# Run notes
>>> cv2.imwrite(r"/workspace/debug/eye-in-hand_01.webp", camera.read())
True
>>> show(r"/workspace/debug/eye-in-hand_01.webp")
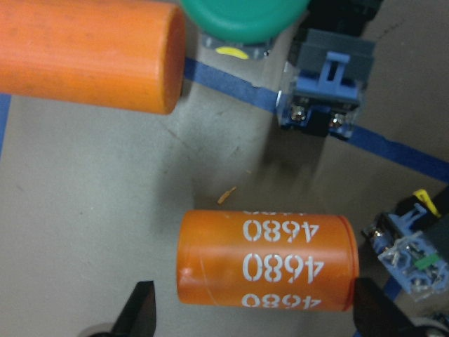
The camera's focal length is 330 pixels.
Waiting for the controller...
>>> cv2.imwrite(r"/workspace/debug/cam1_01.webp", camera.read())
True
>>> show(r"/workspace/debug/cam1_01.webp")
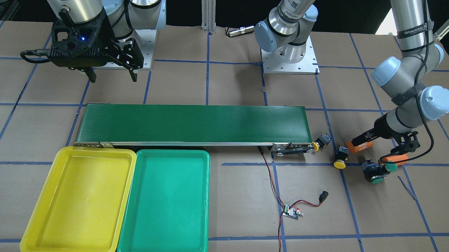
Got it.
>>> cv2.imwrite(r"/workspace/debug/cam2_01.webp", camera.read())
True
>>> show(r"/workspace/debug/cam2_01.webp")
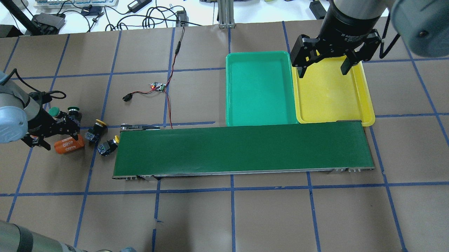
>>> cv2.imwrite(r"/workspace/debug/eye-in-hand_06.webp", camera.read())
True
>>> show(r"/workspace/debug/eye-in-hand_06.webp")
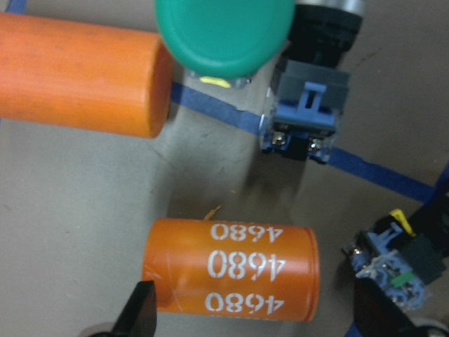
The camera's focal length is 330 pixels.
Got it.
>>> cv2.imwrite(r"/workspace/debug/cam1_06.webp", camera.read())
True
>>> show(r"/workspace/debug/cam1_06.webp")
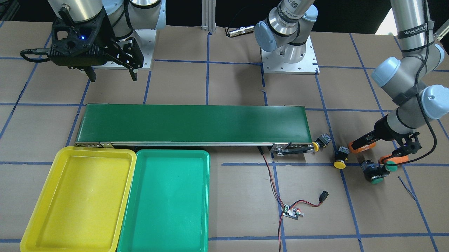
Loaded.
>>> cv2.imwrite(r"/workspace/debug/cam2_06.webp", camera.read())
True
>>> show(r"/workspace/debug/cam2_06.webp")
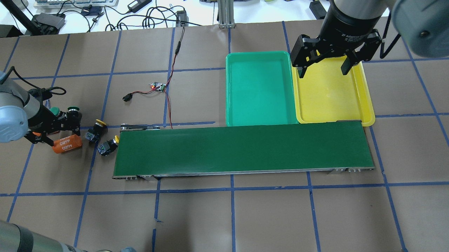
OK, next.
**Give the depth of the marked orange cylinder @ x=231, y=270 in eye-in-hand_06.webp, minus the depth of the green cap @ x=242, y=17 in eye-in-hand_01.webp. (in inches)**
2.2 inches

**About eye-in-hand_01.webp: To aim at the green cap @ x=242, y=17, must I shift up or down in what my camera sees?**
up

